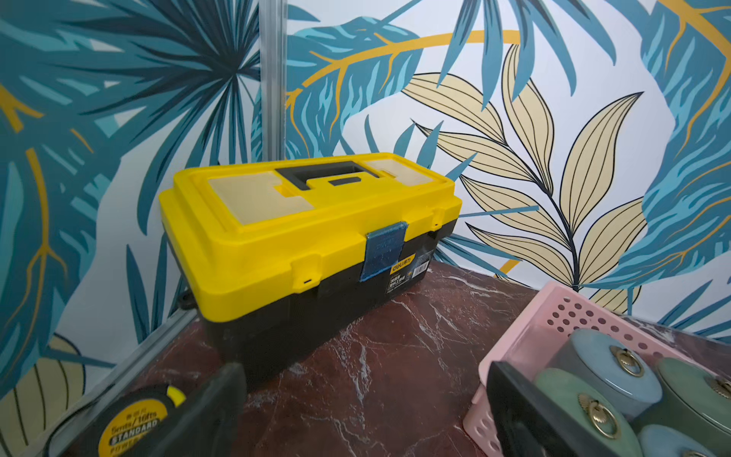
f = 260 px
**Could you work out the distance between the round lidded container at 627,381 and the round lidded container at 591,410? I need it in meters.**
0.086

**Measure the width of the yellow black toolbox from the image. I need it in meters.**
0.227

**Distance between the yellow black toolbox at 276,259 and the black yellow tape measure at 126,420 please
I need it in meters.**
0.172

